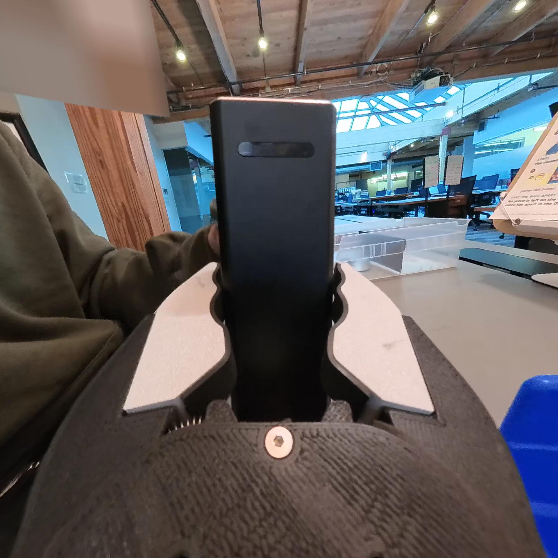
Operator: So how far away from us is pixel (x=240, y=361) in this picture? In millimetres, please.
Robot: 110
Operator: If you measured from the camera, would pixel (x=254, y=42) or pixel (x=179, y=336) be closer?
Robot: pixel (x=179, y=336)
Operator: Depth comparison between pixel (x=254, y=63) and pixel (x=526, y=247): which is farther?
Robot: pixel (x=254, y=63)
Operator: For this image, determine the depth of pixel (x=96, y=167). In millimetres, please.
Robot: 812
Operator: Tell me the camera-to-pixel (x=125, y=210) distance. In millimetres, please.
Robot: 854
